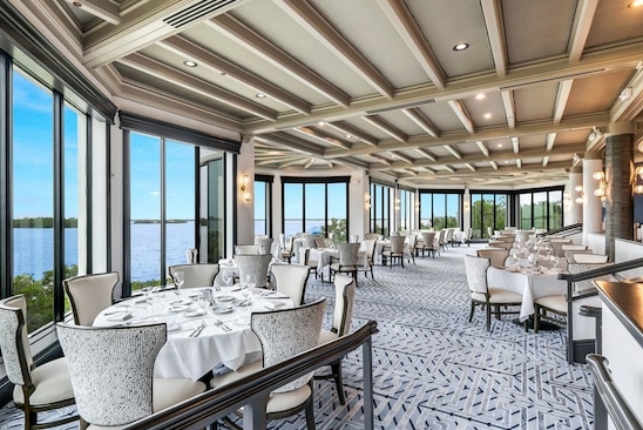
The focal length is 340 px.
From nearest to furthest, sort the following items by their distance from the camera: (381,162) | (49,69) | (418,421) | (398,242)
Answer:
(418,421)
(49,69)
(398,242)
(381,162)

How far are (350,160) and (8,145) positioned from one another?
10.0 meters

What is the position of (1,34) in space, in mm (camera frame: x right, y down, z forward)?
(-2508, -1409, 2630)

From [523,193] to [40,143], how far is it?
2274 centimetres

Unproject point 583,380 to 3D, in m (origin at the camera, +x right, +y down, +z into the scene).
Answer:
(2.43, 1.54, 3.27)

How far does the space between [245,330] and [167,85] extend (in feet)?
15.2

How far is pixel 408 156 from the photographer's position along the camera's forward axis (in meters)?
12.1

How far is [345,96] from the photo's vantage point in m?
6.15

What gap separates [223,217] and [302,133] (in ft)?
9.65

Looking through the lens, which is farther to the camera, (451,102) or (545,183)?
(545,183)

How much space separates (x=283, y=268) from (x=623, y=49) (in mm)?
4930

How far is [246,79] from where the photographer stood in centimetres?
506

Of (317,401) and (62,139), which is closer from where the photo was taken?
(317,401)

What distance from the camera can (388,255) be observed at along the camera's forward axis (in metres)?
11.3

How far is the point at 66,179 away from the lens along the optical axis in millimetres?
4063

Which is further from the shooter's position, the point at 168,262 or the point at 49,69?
the point at 168,262

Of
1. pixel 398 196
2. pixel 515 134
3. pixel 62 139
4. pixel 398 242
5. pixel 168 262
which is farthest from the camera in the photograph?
pixel 398 196

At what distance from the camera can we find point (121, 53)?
3.75 metres

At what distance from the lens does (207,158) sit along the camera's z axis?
761cm

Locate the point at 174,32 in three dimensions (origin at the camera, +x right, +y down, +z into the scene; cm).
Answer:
(-145, -179, 338)

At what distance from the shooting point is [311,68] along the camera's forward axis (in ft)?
16.4

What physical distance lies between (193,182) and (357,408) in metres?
5.29

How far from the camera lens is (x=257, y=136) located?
793 centimetres
